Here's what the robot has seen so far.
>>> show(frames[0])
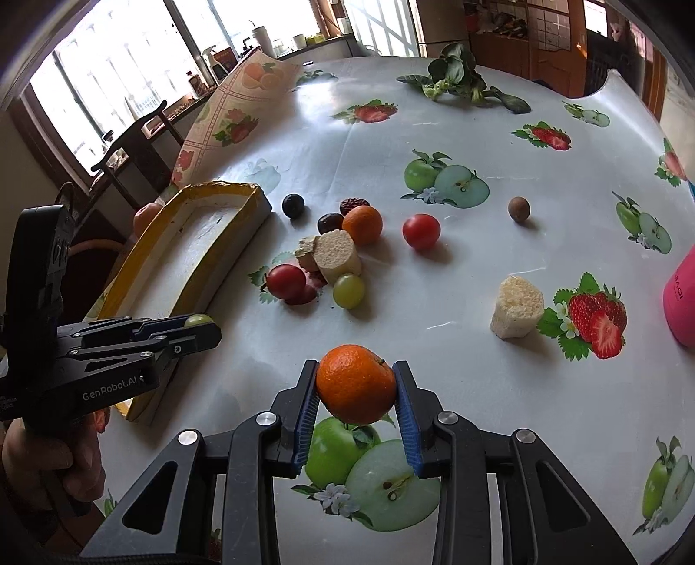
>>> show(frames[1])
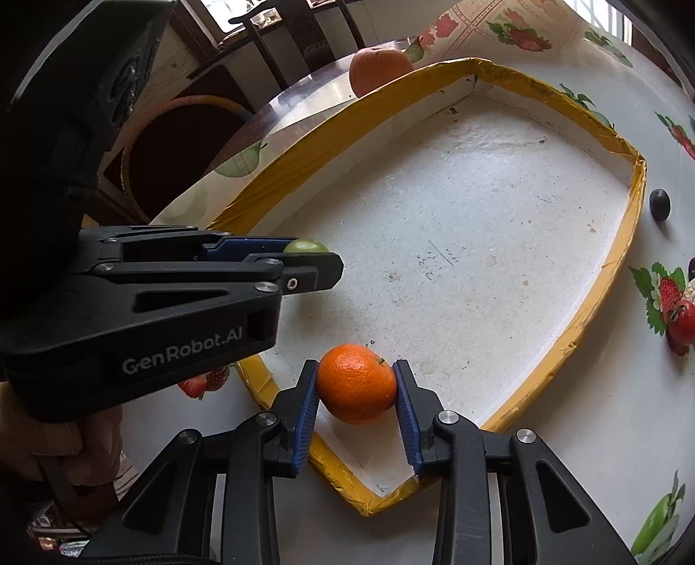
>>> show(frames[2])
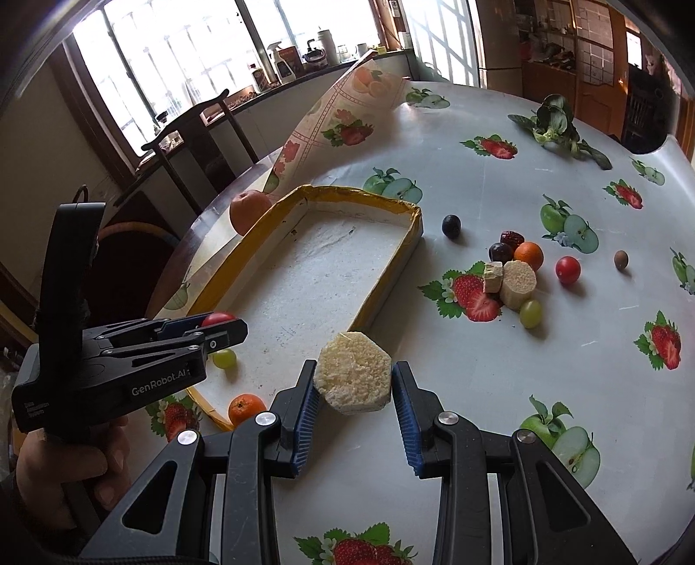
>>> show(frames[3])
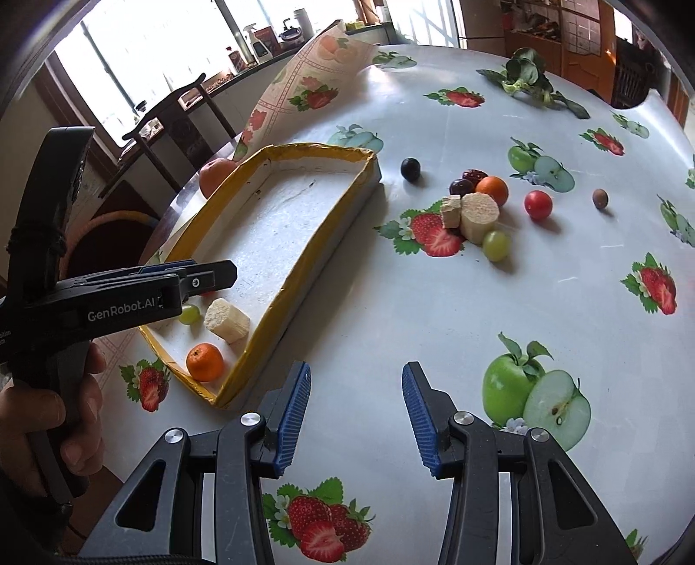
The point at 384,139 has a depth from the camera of 31.7 cm.
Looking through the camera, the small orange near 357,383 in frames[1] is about 9.8 cm away.
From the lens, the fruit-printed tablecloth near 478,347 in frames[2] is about 21.7 cm away.
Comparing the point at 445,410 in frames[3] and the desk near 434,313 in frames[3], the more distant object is the desk near 434,313 in frames[3].
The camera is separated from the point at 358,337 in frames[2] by 11.5 cm.
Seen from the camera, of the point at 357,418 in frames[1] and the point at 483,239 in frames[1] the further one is the point at 483,239 in frames[1].
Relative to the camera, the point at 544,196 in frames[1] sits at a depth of 13.9 cm.
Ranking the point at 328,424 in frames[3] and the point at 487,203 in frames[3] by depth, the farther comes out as the point at 487,203 in frames[3].
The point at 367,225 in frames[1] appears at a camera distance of 16.7 cm.
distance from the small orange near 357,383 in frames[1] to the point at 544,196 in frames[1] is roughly 16.7 cm
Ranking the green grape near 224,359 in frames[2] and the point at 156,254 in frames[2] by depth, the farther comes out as the point at 156,254 in frames[2].
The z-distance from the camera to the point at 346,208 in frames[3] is 24.1 cm.
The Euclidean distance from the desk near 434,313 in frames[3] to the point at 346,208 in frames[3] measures 12.6 cm.
